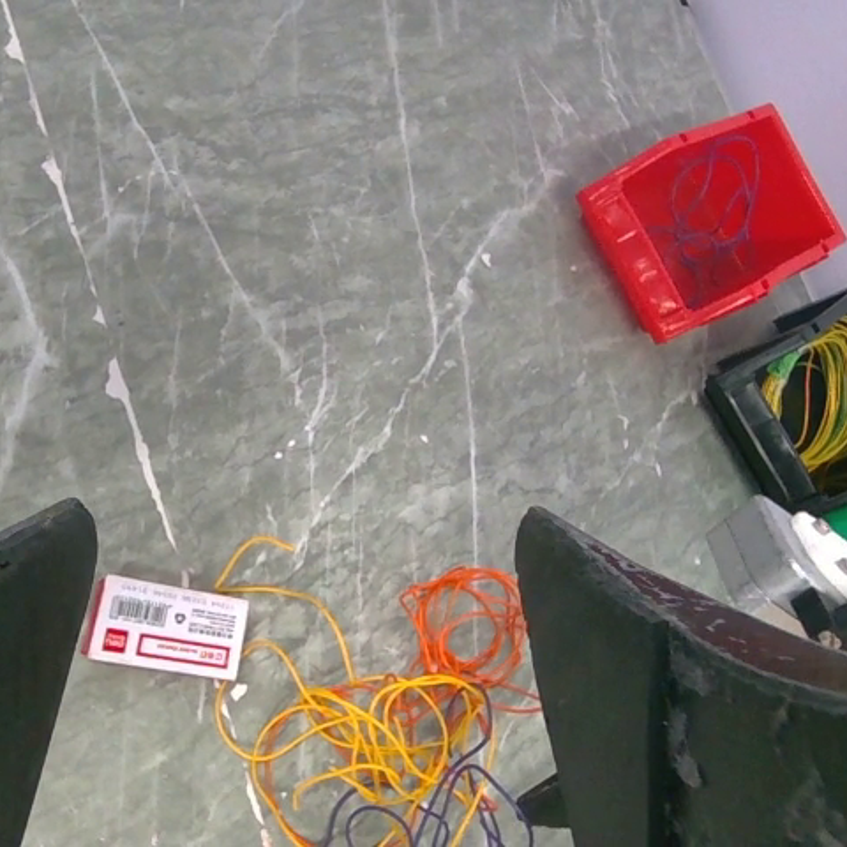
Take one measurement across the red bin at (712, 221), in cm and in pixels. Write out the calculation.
Actual span ≈ 12.2 cm
Edges: (666, 140), (754, 301)
Span in pixels = √((754 − 666)² + (301 − 140)²) = 183 px
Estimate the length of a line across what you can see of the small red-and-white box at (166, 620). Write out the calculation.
Actual span ≈ 3.7 cm
Edges: (158, 670), (173, 588)
Span in pixels = √((173 − 158)² + (670 − 588)²) = 83 px
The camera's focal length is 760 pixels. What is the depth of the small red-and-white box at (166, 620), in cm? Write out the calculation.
Distance from the camera = focal length × actual span ÷ span in pixels = 760 × 3.7 ÷ 83 = 33.9 cm
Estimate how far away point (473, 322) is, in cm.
49.3
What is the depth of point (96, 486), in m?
0.368
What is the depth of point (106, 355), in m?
0.387
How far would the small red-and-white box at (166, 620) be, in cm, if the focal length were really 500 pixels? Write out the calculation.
Distance from the camera = focal length × actual span ÷ span in pixels = 500 × 3.7 ÷ 83 = 22.3 cm
